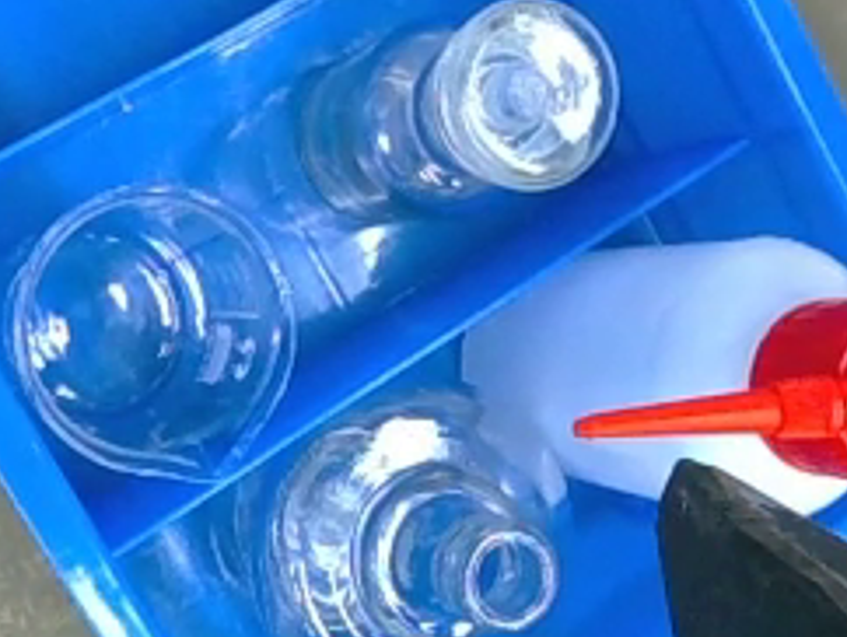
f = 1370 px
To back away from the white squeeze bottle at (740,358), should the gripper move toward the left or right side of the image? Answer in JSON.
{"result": "left"}

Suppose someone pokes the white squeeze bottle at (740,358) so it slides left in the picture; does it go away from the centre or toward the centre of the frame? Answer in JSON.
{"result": "toward the centre"}

